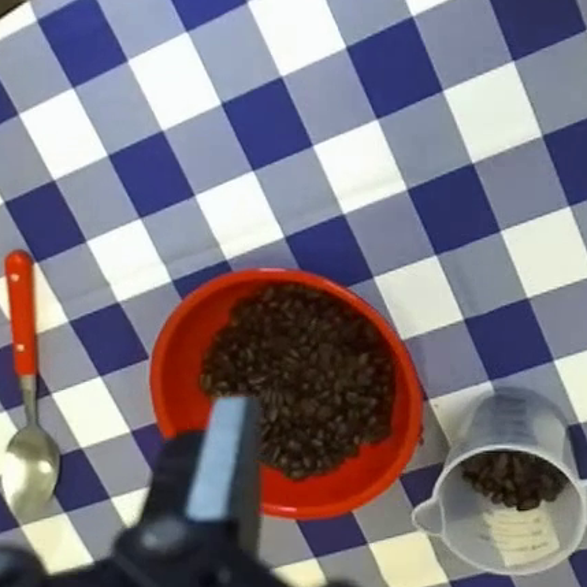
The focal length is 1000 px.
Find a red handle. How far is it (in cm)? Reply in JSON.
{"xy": [21, 283], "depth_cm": 64.6}
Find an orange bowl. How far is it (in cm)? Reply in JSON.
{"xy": [324, 496], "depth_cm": 61.0}
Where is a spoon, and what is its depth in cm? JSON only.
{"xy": [33, 454], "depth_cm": 69.2}
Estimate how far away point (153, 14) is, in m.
0.565
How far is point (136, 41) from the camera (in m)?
0.574
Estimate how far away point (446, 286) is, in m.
0.591
